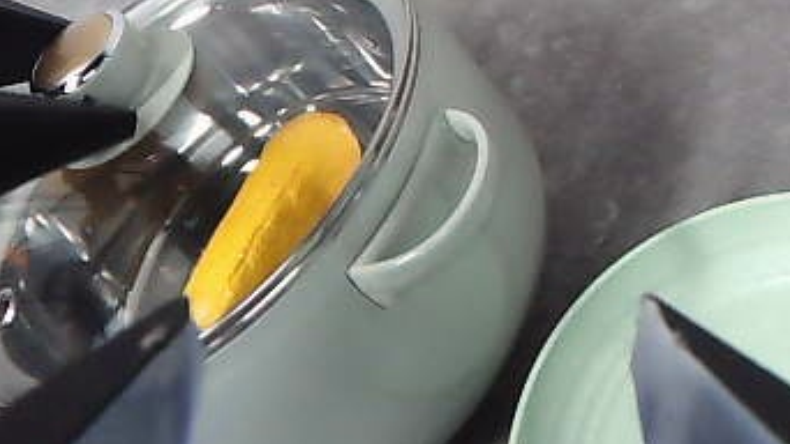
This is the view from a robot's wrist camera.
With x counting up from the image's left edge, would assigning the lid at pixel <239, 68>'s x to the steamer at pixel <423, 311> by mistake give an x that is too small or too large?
too small
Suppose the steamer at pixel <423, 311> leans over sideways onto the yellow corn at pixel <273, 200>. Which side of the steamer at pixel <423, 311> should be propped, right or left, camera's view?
left
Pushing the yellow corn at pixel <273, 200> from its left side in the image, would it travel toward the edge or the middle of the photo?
the middle
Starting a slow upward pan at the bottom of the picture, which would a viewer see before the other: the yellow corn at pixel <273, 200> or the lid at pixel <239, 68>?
the yellow corn
